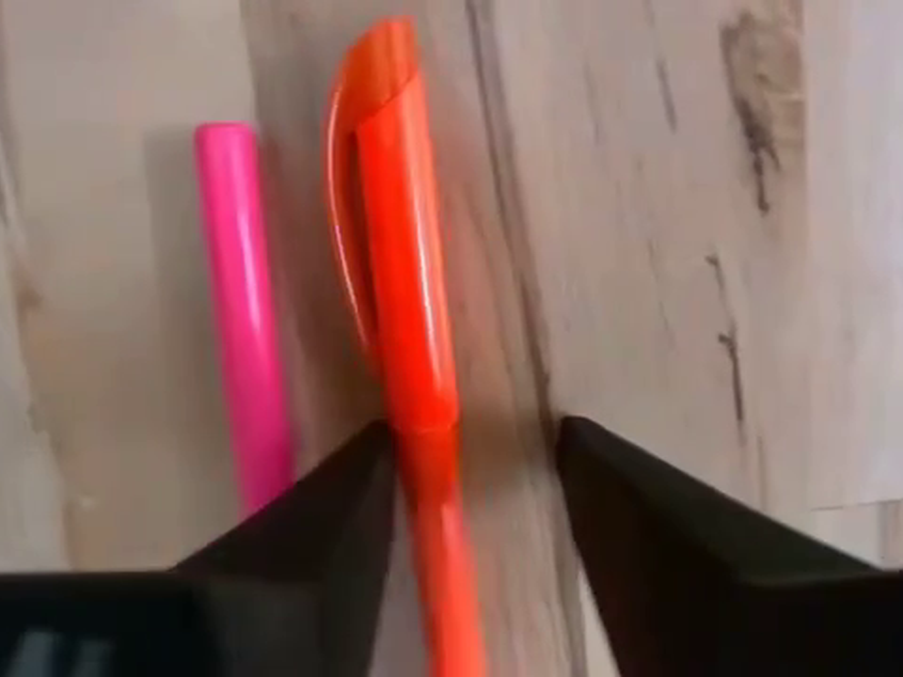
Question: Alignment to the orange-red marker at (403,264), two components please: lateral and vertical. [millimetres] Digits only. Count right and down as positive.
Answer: -14, -35

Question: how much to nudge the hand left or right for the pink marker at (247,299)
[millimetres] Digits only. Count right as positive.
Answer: -36

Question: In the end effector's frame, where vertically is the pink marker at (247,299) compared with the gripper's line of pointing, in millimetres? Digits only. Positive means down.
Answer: -30

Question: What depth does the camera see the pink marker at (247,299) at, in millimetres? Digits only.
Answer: 86

